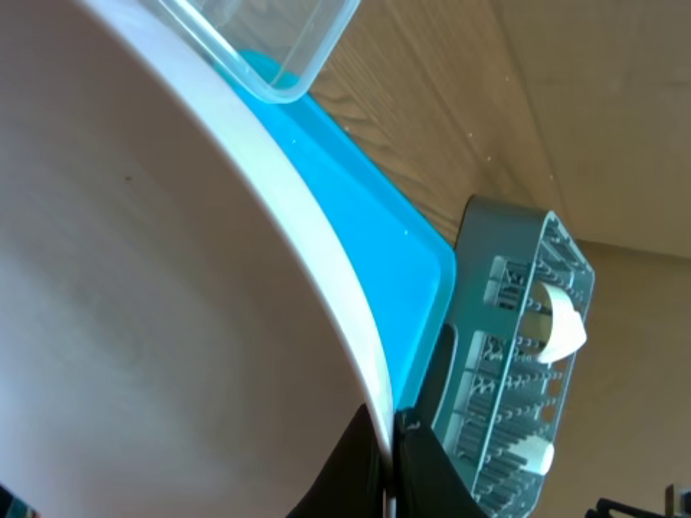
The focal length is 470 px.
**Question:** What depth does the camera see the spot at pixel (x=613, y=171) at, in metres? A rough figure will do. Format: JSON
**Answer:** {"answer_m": 0.79}

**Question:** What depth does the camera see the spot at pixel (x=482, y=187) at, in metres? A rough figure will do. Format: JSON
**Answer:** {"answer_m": 0.62}

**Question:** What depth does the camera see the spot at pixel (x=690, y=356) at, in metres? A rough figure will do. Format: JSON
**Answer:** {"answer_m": 0.94}

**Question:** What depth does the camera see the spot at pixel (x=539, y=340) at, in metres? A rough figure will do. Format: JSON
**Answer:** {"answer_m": 0.66}

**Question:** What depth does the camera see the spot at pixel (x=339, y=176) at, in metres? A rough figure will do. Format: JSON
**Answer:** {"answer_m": 0.38}

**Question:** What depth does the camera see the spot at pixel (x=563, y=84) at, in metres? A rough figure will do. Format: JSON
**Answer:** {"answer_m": 0.62}

